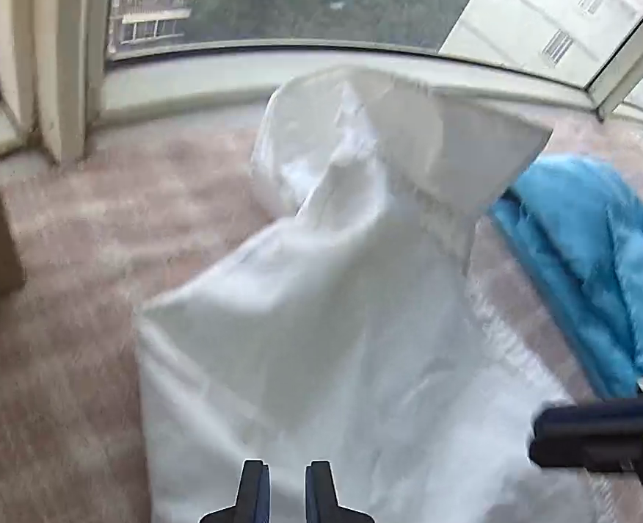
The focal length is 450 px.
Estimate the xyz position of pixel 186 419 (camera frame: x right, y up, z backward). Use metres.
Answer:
(-0.048, -0.055, -0.147)

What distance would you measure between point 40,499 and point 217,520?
0.318 feet

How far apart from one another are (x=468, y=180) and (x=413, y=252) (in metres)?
0.05

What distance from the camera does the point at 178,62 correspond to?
27.6 cm

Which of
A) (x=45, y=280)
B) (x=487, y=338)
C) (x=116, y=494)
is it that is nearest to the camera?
(x=116, y=494)

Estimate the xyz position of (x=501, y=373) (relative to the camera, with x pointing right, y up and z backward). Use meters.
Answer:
(0.096, -0.055, -0.220)

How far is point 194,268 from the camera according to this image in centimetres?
20.6

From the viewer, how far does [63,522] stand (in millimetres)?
125

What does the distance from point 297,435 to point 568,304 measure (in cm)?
22.7

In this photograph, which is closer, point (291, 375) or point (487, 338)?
point (291, 375)

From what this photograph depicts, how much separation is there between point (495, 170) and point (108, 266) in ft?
0.65

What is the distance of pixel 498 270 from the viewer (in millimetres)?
294

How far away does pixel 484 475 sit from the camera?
173 mm

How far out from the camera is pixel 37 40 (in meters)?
0.18

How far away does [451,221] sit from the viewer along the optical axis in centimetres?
23.8

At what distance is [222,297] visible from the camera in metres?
0.17

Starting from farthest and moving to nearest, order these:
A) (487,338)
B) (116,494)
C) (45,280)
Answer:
(487,338) > (45,280) > (116,494)

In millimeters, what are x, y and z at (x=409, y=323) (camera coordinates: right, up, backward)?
(40, -27, -201)

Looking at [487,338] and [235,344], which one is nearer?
[235,344]

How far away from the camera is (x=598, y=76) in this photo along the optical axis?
63.4cm

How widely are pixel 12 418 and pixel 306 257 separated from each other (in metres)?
0.14

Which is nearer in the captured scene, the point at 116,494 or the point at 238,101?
the point at 116,494

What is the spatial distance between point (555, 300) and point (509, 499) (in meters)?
0.17
